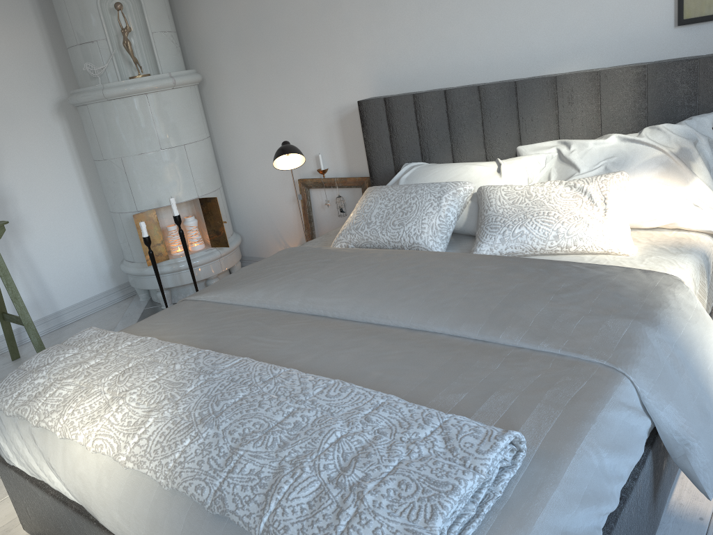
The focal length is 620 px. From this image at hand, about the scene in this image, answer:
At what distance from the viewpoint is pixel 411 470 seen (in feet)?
3.34

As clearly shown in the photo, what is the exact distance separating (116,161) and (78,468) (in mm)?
2482

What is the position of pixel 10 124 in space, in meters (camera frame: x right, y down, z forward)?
(-2.00, -0.89, 3.57)

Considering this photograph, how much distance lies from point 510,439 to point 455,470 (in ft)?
0.41

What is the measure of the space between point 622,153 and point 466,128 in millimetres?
748

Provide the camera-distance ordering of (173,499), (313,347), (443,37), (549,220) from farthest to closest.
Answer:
(443,37) > (549,220) > (313,347) > (173,499)

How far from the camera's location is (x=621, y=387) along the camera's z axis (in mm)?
1293

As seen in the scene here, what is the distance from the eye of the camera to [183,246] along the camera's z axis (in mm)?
3441

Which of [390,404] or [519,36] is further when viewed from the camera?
[519,36]

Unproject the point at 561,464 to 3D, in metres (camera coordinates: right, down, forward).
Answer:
(0.36, 0.33, 1.08)

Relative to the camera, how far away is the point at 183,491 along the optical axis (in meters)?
1.15

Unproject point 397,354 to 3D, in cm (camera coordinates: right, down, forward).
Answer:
(10, 19, 151)

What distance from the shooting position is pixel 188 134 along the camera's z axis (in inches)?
141

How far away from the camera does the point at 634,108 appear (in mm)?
2302

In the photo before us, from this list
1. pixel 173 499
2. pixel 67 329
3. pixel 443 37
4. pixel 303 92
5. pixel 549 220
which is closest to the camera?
pixel 173 499

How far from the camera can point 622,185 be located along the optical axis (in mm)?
2065

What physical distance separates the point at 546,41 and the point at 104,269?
3.03 metres

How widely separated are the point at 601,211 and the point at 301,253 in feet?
3.59

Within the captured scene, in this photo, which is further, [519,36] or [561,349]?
[519,36]

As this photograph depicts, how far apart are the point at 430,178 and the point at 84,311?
252cm

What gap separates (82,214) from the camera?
394 centimetres

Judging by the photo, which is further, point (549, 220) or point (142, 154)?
point (142, 154)

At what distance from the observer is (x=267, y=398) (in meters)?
1.30
